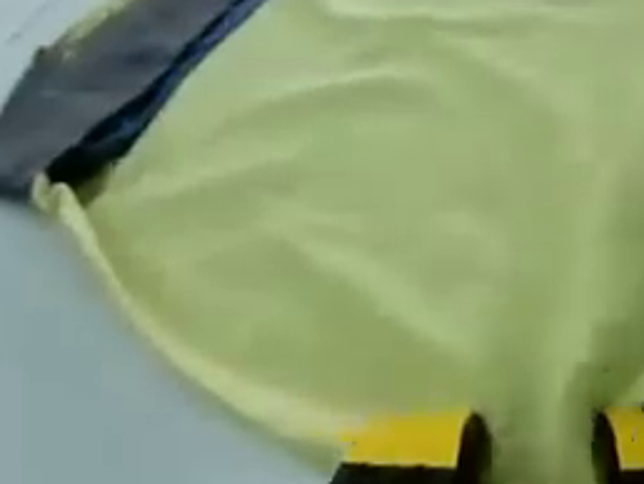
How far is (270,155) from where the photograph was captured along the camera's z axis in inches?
8.06

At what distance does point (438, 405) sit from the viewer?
5.20 inches

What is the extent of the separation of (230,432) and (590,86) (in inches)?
6.88

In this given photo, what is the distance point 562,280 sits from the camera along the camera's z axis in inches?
5.24

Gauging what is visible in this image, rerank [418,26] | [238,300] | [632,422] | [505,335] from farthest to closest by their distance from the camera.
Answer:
[418,26] → [238,300] → [505,335] → [632,422]

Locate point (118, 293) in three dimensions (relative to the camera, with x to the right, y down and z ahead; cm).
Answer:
(-7.7, 1.9, 18.4)

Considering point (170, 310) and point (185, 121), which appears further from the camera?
point (185, 121)

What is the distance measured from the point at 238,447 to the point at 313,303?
1.92 inches

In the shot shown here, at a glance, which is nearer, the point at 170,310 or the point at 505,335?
the point at 505,335

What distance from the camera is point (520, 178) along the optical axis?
6.38 inches

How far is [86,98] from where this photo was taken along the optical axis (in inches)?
10.67

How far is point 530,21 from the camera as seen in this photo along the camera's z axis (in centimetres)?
21.2

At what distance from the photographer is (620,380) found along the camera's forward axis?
11.1 cm

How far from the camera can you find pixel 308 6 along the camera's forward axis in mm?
271

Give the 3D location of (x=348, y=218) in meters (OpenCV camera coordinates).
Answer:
(0.009, -0.008, 0.174)

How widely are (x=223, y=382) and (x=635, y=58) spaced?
0.194m

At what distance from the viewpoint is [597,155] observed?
154 millimetres

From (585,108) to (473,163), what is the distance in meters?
0.048

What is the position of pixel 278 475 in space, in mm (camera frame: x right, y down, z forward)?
(-16, 61, 134)

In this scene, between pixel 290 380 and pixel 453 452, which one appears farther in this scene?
pixel 290 380

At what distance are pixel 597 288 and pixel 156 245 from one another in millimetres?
153

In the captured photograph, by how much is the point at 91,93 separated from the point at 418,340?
235 millimetres

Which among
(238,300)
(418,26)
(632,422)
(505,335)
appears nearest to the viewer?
(632,422)
